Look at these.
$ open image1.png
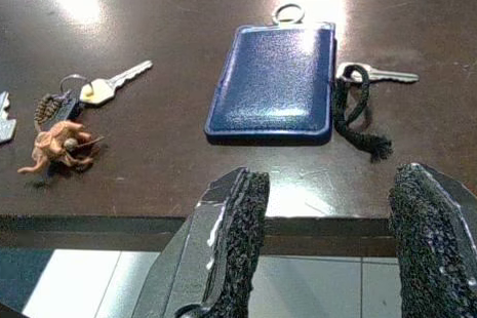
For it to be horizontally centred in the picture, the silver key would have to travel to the left.
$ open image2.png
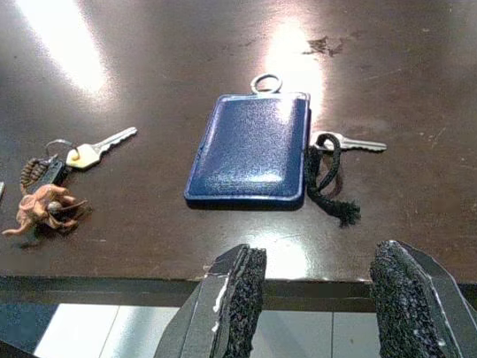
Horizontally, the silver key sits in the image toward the left.
